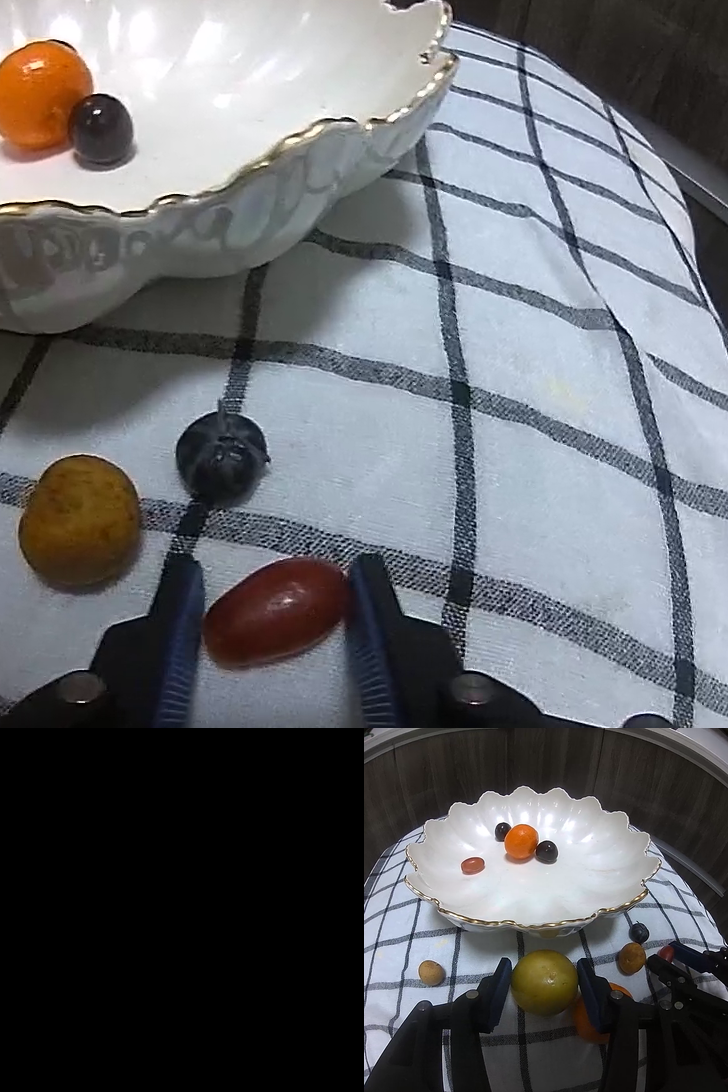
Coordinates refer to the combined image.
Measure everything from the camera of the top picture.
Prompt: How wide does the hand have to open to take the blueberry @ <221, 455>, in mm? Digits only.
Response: 21

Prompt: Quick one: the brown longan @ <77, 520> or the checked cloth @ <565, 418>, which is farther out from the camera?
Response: checked cloth

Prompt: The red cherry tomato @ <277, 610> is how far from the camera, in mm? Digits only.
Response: 112

